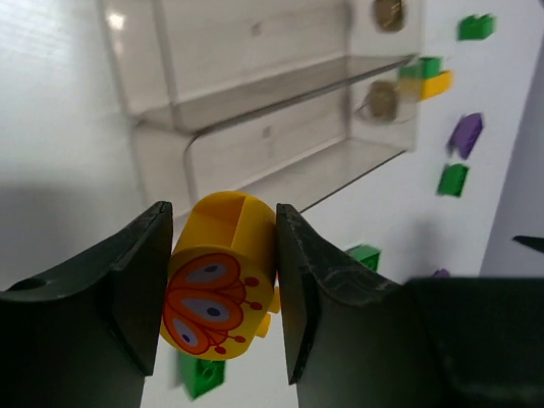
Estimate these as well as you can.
- If the wrist rolled 180 degrees so the camera is upside down, would the green brick located at (203, 376) show up to the right or left of the yellow brick located at (434, 86)? Answer in JSON.
- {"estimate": "right"}
- Which arrow key, right or left, moves a cursor on this image from the purple brick located at (466, 135) toward the green brick located at (203, 376)? Answer in JSON.
- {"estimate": "left"}
- Suppose we store range-from-camera for the green brick located at (203, 376) and the purple brick located at (466, 135). Which gets the maximum of the two ranges, the green brick located at (203, 376) or the purple brick located at (466, 135)? Answer in JSON.
- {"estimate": "the purple brick"}
- Suppose one were moved onto the camera's line of sight to the other, both keeping their distances. Which of the purple brick located at (466, 135) or the green brick located at (203, 376) would do the blocking? Answer in JSON.
- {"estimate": "the green brick"}
